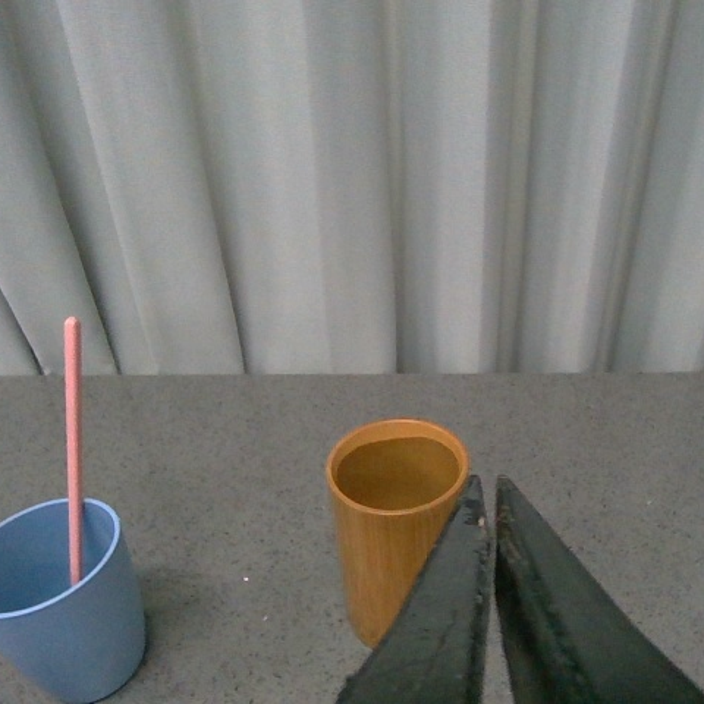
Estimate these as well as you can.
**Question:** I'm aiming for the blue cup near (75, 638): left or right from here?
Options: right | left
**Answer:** left

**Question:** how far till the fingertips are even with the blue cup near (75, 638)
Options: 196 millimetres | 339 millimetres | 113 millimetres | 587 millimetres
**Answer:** 113 millimetres

